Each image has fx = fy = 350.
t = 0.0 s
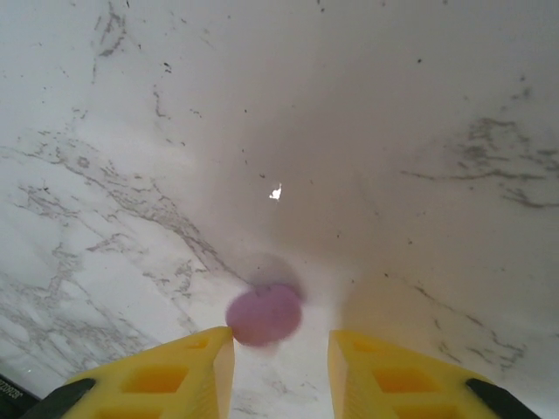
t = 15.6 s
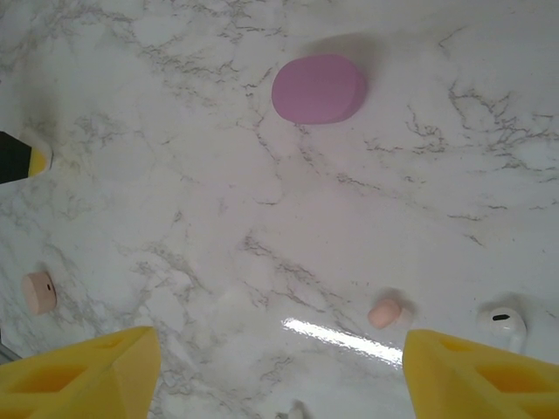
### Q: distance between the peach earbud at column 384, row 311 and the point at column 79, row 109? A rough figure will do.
0.40m

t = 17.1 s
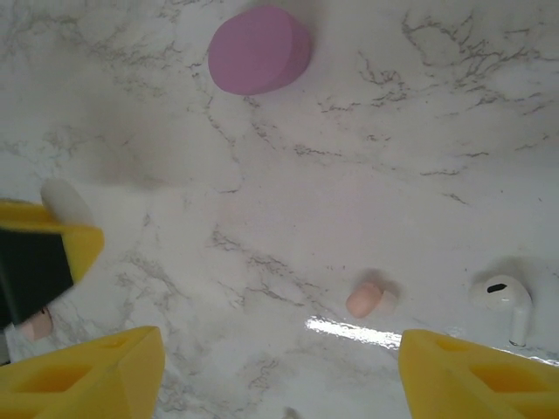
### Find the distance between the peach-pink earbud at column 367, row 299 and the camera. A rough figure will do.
0.18m

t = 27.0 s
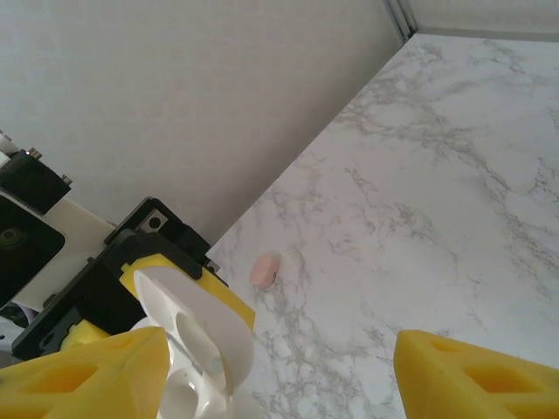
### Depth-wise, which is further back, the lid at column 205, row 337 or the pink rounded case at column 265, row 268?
the pink rounded case

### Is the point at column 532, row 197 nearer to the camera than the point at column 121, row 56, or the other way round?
the point at column 532, row 197

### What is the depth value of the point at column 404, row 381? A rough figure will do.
0.09m

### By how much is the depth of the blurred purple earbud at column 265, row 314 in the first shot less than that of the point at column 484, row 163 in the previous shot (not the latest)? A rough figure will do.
0.06m

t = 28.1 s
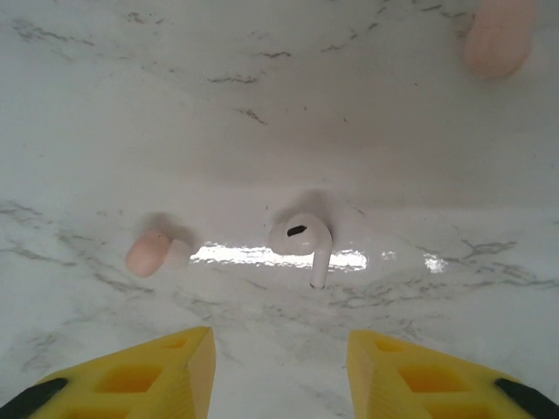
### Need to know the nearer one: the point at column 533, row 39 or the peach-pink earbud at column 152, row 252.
the point at column 533, row 39

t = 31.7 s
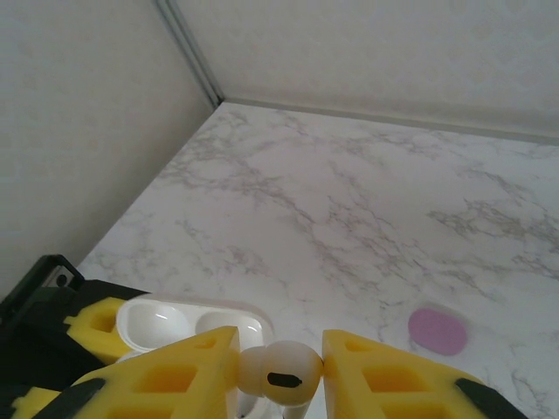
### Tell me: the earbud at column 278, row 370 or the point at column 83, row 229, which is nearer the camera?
the earbud at column 278, row 370

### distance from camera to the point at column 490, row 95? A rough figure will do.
0.51m

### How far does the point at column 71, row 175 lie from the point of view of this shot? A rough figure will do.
0.67m

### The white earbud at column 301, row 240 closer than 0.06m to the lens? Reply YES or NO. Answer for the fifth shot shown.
NO

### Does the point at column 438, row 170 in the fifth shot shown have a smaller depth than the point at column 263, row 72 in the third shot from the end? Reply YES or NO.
YES

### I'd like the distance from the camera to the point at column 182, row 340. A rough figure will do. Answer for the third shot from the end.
0.10m

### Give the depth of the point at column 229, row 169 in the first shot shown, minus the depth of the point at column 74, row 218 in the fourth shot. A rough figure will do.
-0.07m

